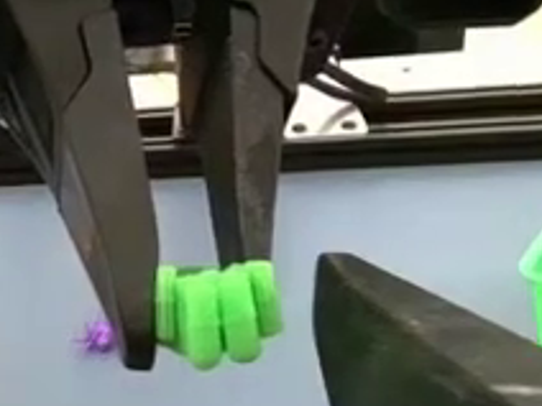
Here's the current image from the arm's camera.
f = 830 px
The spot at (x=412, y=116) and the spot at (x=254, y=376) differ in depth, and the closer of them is the spot at (x=254, y=376).
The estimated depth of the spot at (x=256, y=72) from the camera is 0.13 m.
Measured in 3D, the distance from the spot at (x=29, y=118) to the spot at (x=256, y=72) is 0.04 m.
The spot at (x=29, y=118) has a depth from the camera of 0.14 m.
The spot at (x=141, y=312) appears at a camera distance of 0.12 m.
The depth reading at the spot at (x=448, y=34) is 0.21 m.
